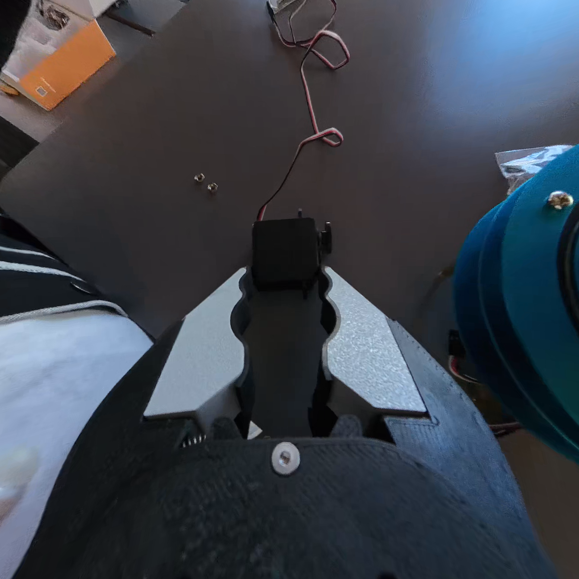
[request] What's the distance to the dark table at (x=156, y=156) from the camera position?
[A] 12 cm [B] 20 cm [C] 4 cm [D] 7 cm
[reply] [B] 20 cm
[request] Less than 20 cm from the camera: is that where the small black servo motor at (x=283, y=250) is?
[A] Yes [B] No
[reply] [A] Yes
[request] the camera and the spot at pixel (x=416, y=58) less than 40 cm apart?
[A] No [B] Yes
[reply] [B] Yes
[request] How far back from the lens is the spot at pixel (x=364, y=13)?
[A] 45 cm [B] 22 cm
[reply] [B] 22 cm
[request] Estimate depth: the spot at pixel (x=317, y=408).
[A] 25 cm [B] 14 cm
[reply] [B] 14 cm
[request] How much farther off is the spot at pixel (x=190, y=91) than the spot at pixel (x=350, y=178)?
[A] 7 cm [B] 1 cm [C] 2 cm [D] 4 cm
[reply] [D] 4 cm
